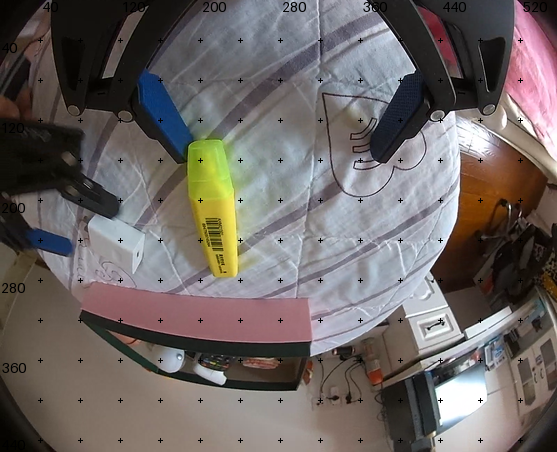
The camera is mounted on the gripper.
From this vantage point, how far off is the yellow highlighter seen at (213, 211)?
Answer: Along the camera's viewing axis, the yellow highlighter seen at (213, 211) is 11.5 cm out.
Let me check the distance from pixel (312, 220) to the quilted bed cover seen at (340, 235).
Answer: The segment joining pixel (312, 220) and the quilted bed cover seen at (340, 235) has a length of 2.5 cm.
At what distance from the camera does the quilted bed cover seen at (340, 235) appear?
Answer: The quilted bed cover seen at (340, 235) has a depth from the camera of 14.5 cm.
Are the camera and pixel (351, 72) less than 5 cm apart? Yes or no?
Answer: no
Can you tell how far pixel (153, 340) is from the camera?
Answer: The picture puts pixel (153, 340) at a depth of 15.3 cm.
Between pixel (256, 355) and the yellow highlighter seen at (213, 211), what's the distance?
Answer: The distance from pixel (256, 355) to the yellow highlighter seen at (213, 211) is 12.4 cm.
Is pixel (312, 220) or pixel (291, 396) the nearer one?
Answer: When pixel (312, 220) and pixel (291, 396) are compared by distance to the camera, the closer is pixel (312, 220).
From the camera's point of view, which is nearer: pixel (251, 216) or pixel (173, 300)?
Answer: Of pixel (173, 300) and pixel (251, 216), the one nearer the lens is pixel (251, 216).
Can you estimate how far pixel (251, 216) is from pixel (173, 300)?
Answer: The straight-line distance between pixel (173, 300) and pixel (251, 216) is 13.6 cm.
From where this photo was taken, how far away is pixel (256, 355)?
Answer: As far as I can tell, pixel (256, 355) is 15.4 cm from the camera.
